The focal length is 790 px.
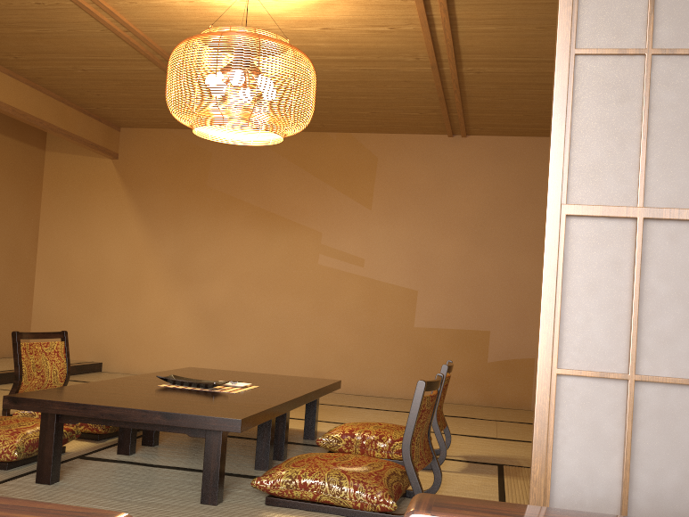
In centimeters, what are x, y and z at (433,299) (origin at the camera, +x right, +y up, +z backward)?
(83, -38, -739)

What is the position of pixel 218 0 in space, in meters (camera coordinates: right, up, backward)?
(-0.72, 1.47, -4.53)

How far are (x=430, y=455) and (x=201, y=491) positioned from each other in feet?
3.10

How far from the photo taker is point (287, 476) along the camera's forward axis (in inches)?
120

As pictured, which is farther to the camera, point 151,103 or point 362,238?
point 362,238

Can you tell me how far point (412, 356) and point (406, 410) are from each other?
3.14 ft

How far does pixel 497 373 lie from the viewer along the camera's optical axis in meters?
7.23

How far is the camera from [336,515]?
3.00 metres

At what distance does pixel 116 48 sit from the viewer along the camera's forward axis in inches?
218

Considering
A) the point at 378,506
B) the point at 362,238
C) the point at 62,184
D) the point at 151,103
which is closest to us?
the point at 378,506

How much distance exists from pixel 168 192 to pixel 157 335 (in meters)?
1.44

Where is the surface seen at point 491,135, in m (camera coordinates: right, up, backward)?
(1.36, 1.14, -7.38)

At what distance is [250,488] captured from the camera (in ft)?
11.0

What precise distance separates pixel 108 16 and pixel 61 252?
3.82 metres

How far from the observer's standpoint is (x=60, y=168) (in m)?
8.21

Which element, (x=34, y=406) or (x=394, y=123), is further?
(x=394, y=123)

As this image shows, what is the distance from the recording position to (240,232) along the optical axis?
7.79 m

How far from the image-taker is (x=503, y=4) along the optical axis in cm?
434

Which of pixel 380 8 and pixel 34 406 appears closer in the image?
pixel 34 406

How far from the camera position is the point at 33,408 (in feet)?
10.1

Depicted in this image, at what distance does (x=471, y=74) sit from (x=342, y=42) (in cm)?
103

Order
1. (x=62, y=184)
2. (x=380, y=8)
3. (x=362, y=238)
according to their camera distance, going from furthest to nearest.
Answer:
(x=62, y=184)
(x=362, y=238)
(x=380, y=8)

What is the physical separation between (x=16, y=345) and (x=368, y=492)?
7.90ft
